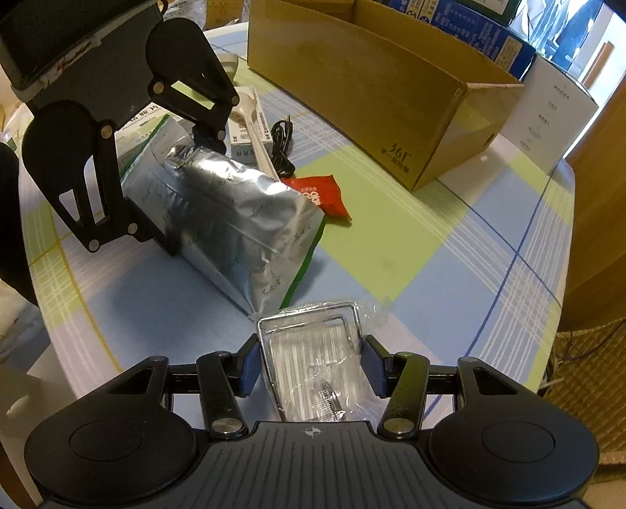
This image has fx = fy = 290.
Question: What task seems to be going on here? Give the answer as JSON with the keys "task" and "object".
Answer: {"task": "gripping or handling an item at the table", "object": "clear plastic package"}

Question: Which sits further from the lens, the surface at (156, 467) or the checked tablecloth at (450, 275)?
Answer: The checked tablecloth at (450, 275)

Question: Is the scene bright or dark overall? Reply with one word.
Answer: Bright

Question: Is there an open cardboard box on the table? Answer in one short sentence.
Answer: Yes, an open brown cardboard box is on the table.

